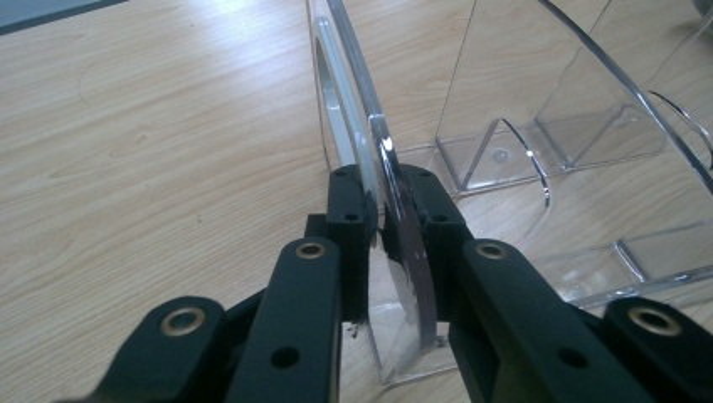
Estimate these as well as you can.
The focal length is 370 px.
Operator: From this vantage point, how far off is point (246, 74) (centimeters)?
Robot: About 30.4 cm
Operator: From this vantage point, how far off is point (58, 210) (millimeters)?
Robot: About 235 mm
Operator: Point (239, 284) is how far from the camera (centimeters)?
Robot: About 20.7 cm
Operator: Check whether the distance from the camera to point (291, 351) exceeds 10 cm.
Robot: No
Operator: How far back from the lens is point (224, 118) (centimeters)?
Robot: About 27.8 cm
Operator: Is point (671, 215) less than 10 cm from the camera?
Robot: No
